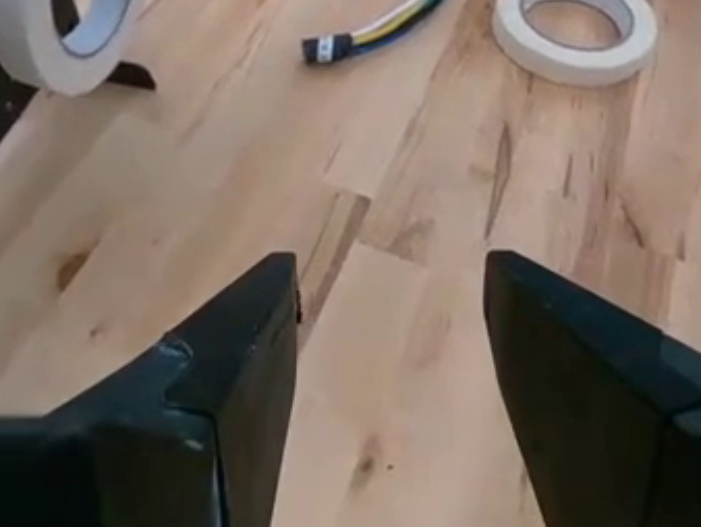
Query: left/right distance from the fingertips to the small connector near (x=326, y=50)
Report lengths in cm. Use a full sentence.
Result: The horizontal offset in the image from the tool tip to the small connector near (x=326, y=50) is 1.8 cm to the left.
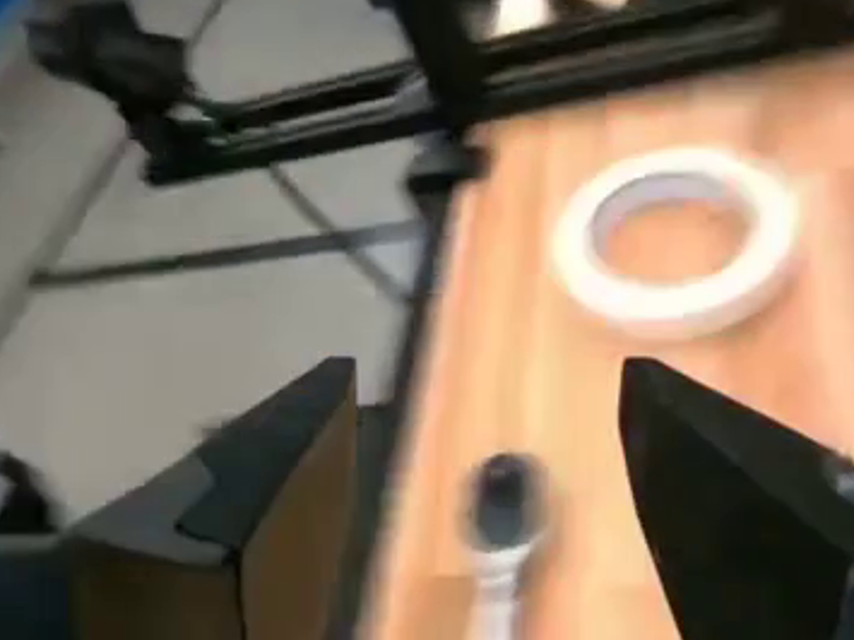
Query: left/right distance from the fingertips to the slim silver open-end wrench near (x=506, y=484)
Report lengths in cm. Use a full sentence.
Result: The horizontal offset in the image from the tool tip to the slim silver open-end wrench near (x=506, y=484) is 2.6 cm to the right.
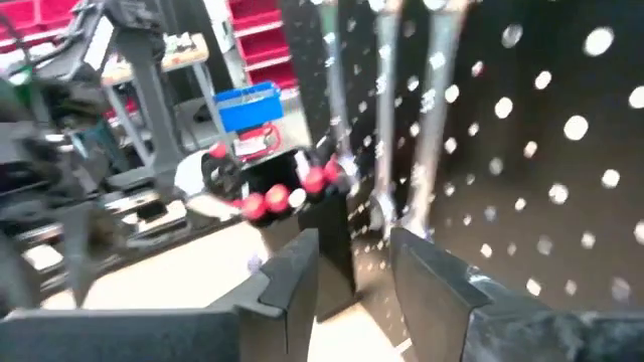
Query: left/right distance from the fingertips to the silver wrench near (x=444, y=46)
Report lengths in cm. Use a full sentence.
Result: The horizontal offset in the image from the tool tip to the silver wrench near (x=444, y=46) is 3.8 cm to the right.
